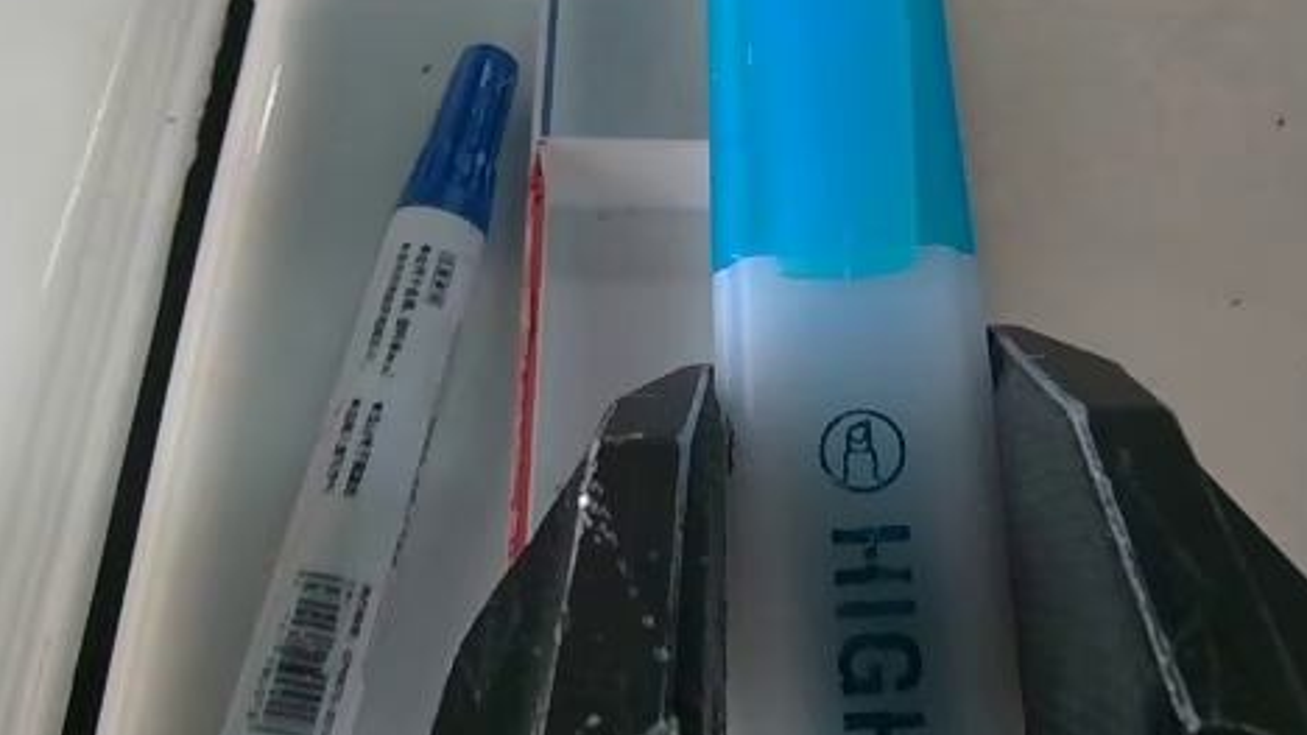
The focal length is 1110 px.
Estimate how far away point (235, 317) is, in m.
0.15
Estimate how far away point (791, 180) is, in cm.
10.1
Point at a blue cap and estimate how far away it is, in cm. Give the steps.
Pixel: (839, 163)
Edge pixels: (714, 96), (951, 82)
Size in pixels = sqrt((951 - 714)^2 + (96 - 82)^2) = 237 px
Real size ≈ 2.2 cm
Depth = focal length * real size / size in pixels = 1110 * 2.2 / 237 = 10.3 cm
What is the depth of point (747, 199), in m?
0.10
